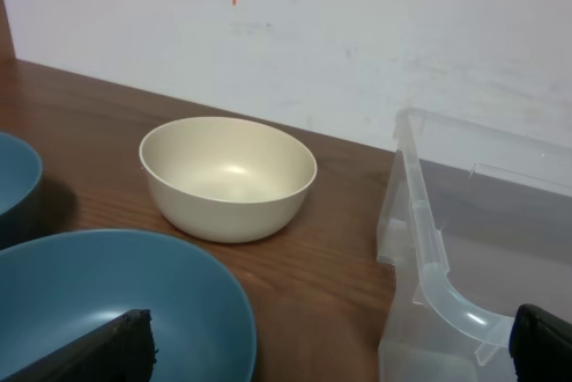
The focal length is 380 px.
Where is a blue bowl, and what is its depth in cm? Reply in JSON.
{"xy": [57, 285], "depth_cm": 24.6}
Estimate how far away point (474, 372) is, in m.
0.187
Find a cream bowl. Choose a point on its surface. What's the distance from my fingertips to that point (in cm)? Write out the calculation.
Where the fingertips would meet: pixel (321, 327), depth ≈ 9.5 cm
Cream bowl: pixel (231, 169), depth ≈ 43.9 cm
Ahead = object depth - fingertip depth = 43.9 - 9.5 = 34.4 cm
Right of the fingertips ≈ -10.8 cm
Down from the fingertips ≈ -6.3 cm
Total distance = sqrt(ahead^2 + right^2 + down^2) = sqrt(34.4^2 + (-10.8)^2 + (-6.3)^2) = 36.6 cm
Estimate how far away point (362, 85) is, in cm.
56.3
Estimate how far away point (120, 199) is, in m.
0.373
